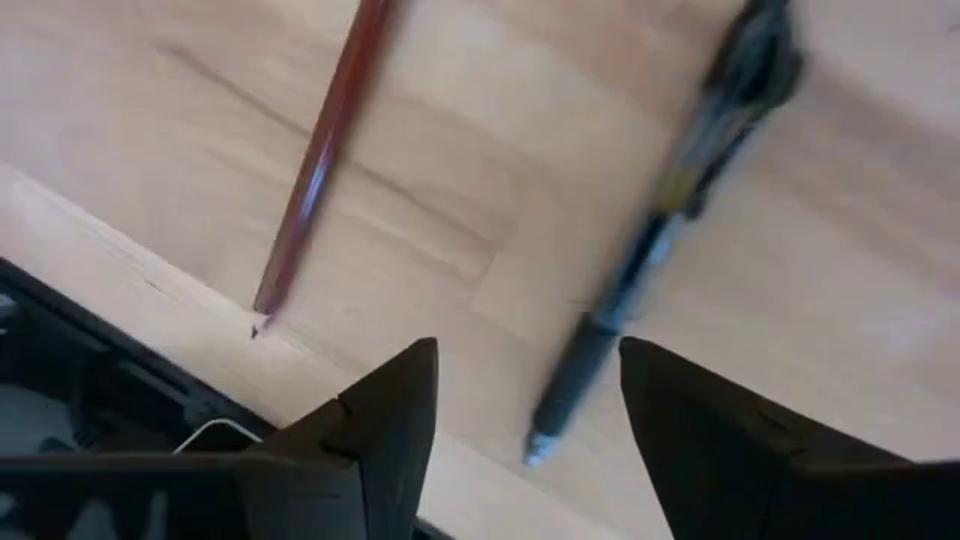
**Tell me if the fingertips are on the left or right side of the black pen @ (645, 255) as seen in the image.**
left

**What vertical direction in the picture is the brown pencil @ (318, 165) from the black pen @ (645, 255), up or down?**
up

**Can you tell me which way the gripper should slide sideways to avoid the brown pencil @ (318, 165)?**
right

